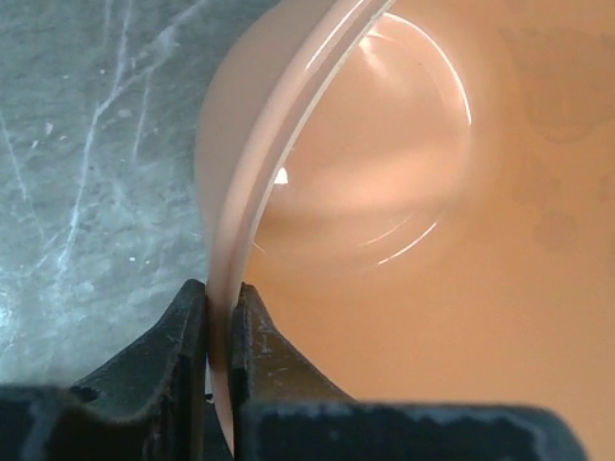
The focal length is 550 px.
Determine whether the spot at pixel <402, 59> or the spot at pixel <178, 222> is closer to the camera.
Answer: Between the spot at pixel <402, 59> and the spot at pixel <178, 222>, the lens is nearest to the spot at pixel <402, 59>.
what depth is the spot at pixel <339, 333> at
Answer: In this image, the depth of the spot at pixel <339, 333> is roughly 8.9 inches.
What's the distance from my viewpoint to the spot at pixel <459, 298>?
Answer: From where the picture was taken, the spot at pixel <459, 298> is about 9.7 inches away.
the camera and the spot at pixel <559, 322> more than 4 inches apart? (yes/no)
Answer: Yes.
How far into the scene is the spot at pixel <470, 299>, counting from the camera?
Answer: Measured from the camera, the spot at pixel <470, 299> is 9.7 inches away.
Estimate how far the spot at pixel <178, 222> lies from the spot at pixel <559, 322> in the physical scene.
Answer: Between the spot at pixel <559, 322> and the spot at pixel <178, 222>, the distance is 9.7 inches.
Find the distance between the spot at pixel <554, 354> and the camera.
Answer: The depth of the spot at pixel <554, 354> is 9.0 inches.
